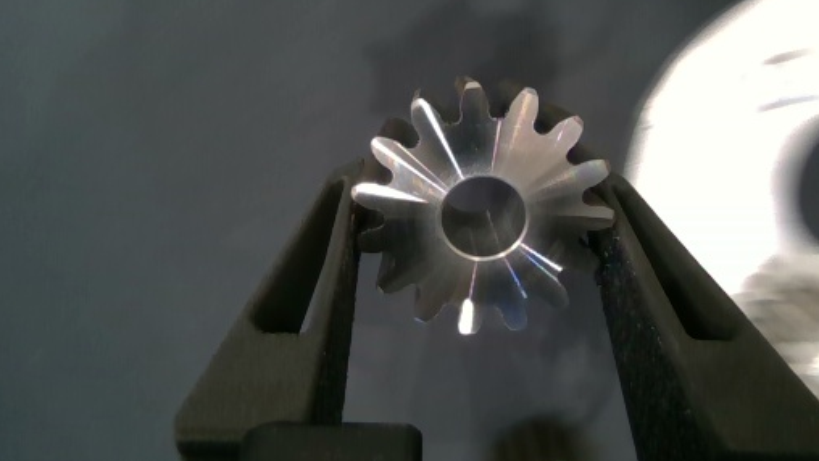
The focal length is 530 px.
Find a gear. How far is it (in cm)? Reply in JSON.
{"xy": [502, 218], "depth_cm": 10.7}
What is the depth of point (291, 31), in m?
0.170
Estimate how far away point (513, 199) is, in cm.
10.3
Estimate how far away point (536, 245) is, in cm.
10.3
